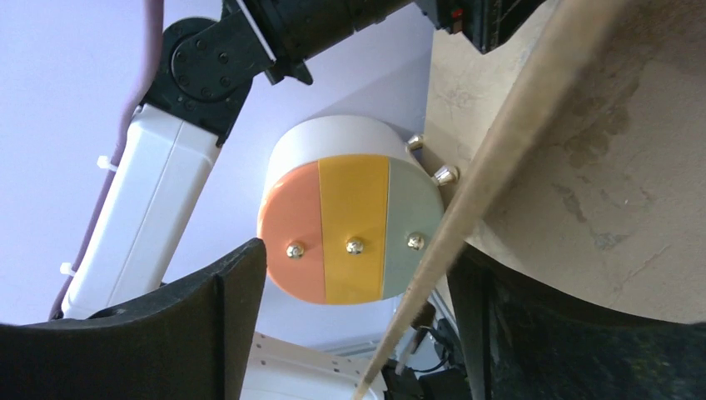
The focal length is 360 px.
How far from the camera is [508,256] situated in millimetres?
370

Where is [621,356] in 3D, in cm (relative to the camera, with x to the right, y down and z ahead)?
(3.7, 2.1, 5.1)

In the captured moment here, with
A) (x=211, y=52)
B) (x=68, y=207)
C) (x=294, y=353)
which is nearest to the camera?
(x=211, y=52)

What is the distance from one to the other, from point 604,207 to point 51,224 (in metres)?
0.68

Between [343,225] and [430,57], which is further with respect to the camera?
[430,57]

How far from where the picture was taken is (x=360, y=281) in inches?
19.24

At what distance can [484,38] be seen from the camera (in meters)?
0.25

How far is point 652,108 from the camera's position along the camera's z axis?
0.21 metres

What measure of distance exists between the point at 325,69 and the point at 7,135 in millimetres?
413

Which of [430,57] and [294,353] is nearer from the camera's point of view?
[294,353]

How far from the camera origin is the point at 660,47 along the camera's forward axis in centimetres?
20.3

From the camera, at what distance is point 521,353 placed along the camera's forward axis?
80mm

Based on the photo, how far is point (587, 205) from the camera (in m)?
0.27

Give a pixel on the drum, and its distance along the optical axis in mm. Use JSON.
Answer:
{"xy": [350, 229], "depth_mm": 443}

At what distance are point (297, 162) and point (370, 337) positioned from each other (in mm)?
537

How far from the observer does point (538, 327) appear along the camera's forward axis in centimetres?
7.2

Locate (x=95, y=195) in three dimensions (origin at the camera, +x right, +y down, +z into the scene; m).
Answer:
(-0.379, -0.015, 0.513)

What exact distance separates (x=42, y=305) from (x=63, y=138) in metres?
0.30
